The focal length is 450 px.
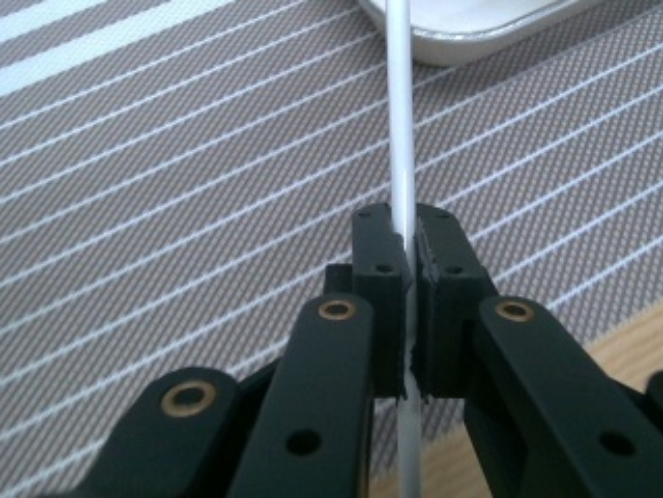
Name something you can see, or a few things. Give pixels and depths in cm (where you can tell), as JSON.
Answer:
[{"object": "thin white stick", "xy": [402, 125], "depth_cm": 9.7}, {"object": "striped woven placemat", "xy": [137, 156], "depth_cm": 14.0}, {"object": "white tray", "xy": [469, 25]}]

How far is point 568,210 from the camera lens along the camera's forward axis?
120 mm

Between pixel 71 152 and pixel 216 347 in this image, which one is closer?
pixel 216 347

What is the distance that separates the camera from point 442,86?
137 mm

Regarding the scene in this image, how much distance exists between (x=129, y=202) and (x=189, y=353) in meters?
0.049

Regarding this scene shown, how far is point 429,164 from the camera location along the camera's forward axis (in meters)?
0.129

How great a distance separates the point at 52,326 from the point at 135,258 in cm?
2.7

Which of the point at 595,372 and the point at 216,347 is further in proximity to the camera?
the point at 216,347

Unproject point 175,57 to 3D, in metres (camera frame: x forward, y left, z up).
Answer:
(0.152, 0.051, 0.063)

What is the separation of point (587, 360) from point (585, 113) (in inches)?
3.86

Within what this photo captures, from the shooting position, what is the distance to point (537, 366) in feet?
0.196

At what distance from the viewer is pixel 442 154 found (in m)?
0.129

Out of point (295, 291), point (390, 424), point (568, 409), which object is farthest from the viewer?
point (295, 291)

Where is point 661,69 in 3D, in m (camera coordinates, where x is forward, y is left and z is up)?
(0.132, -0.104, 0.056)

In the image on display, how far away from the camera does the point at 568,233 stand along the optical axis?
117 mm

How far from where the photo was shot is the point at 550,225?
11.9cm

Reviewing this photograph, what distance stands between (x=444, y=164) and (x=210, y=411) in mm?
96

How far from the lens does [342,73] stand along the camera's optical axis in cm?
14.3
